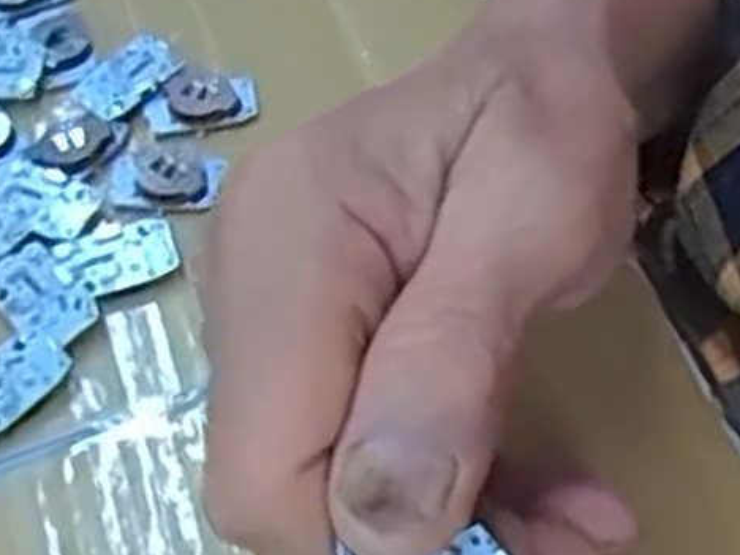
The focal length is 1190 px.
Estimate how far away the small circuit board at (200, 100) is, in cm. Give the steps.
Edge pixels: (143, 108), (259, 101)
Physical size ≈ 3.1 cm
Size in pixels = sqrt((259 - 143)^2 + (108 - 101)^2) = 116 px
Distance = focal length * physical size / size in pixels = 1190 * 3.1 / 116 = 31.8 cm
